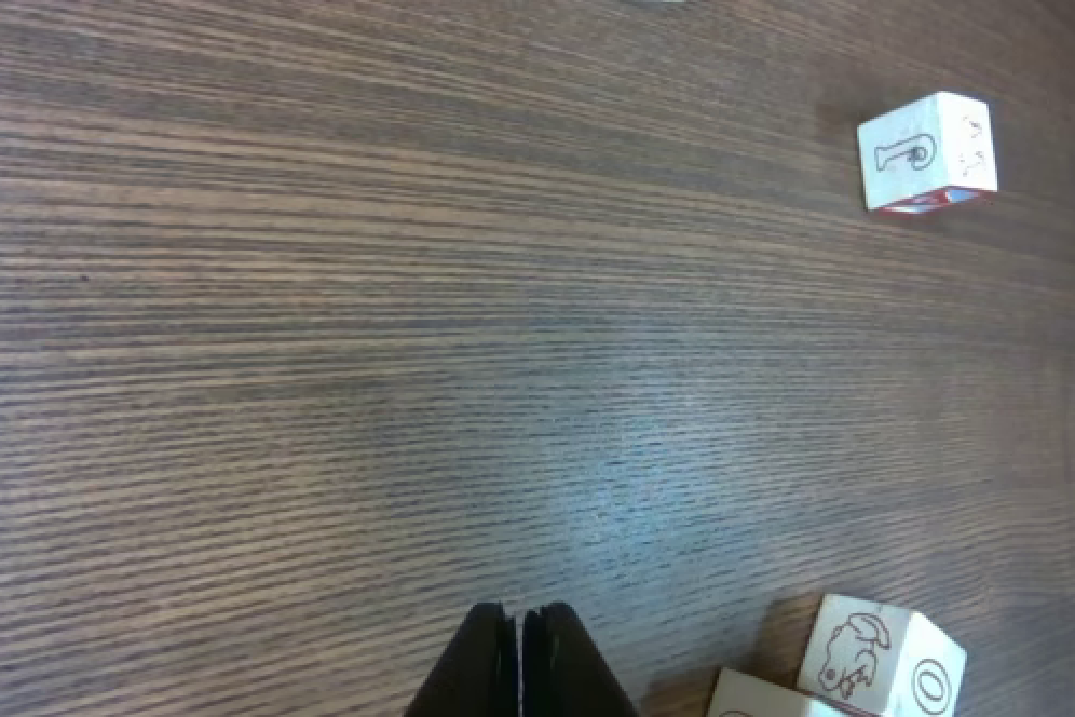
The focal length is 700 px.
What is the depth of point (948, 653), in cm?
19.6
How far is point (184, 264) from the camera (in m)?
0.13
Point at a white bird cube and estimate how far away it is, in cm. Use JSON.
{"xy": [929, 171], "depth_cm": 22.1}
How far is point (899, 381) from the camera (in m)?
0.24
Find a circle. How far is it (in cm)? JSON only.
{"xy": [929, 672], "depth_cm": 19.0}
